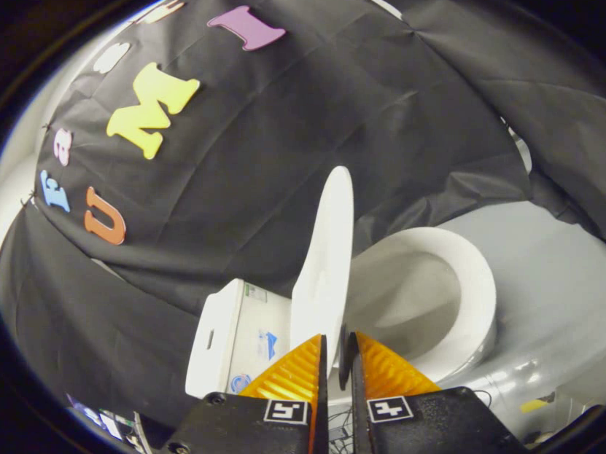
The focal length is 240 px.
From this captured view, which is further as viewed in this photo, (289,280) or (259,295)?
(289,280)

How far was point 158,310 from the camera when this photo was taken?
1.158 metres

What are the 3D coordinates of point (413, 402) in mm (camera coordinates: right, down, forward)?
(37, 73, 54)

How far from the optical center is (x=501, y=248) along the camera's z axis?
24.01 inches

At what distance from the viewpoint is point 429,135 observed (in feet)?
2.471

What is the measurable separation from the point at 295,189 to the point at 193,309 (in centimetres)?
107.9

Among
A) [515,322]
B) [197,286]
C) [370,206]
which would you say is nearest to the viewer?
[515,322]

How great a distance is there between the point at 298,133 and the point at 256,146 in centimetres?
16.5

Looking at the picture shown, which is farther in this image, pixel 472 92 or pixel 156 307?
pixel 156 307

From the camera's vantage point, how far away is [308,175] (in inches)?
36.42

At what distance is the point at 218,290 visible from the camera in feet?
4.442

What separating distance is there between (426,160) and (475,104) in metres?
0.366

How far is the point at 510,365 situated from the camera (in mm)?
318

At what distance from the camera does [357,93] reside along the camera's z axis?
2.296ft

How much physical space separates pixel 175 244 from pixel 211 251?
0.207 metres

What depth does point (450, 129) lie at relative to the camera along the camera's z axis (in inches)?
26.82

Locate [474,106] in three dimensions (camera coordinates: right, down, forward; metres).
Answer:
(0.568, -0.512, 0.547)

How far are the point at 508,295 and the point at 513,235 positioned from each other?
0.272 m

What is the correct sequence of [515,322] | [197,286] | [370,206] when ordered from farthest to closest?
[197,286], [370,206], [515,322]

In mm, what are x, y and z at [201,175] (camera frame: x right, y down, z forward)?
(-420, -242, 880)

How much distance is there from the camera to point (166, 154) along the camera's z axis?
2.604 feet

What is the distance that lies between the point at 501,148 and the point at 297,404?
1.017m

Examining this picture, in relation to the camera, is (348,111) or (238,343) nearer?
(238,343)
